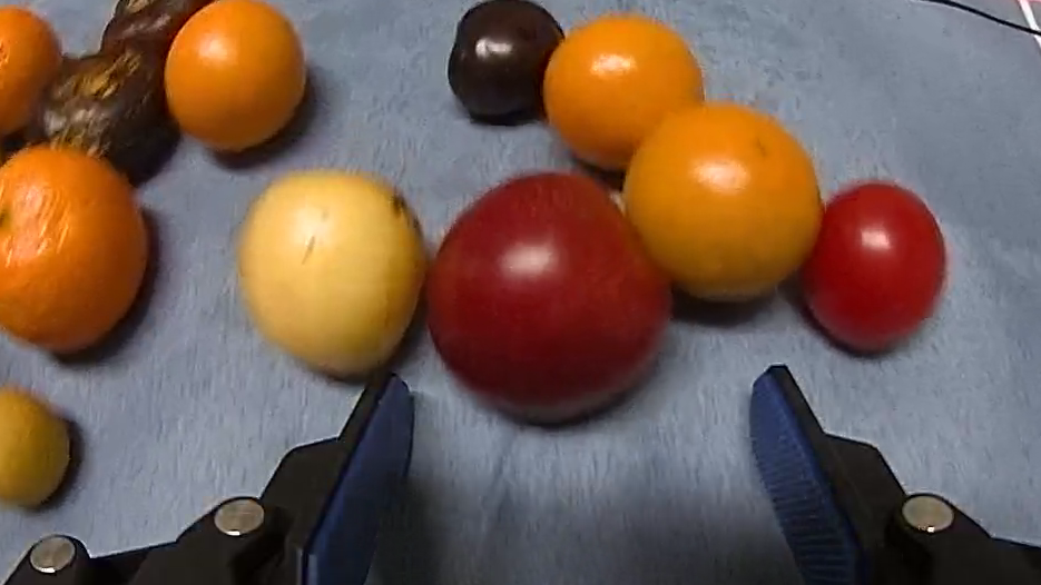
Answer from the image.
**Question:** I'm curious how wide the big red fruit seen at (548, 295) is. In centimetres, please.
**Answer:** roughly 3.8 centimeters

**Question:** Could you estimate how far the pale yellow fruit seen at (331, 269) is from the camera in centimetres?
**Answer:** roughly 10.9 centimeters

**Question:** I want to know how far the big red fruit seen at (548, 295) is from the camera. In centimetres, please.
**Answer:** roughly 10.4 centimeters

**Question:** How much is the distance from the pale yellow fruit seen at (331, 269) to the big red fruit seen at (548, 295) in centimetres?
**Answer:** roughly 3.7 centimeters

